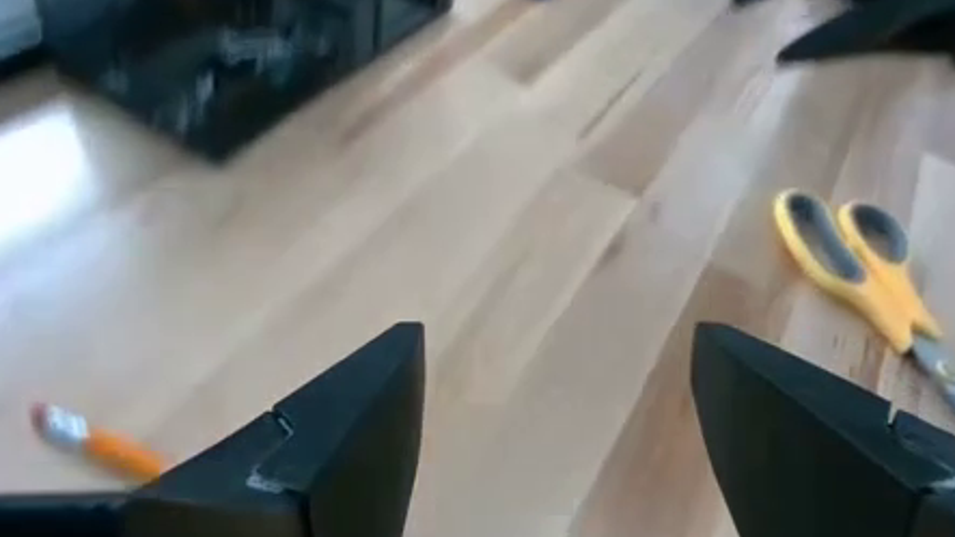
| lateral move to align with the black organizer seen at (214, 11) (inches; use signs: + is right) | -6.3 |
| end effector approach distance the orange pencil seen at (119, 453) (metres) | 0.090 |
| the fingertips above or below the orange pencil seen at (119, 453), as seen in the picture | above |
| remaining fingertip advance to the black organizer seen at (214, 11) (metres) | 0.271 |
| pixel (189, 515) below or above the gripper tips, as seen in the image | below |
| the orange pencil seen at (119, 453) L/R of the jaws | left |
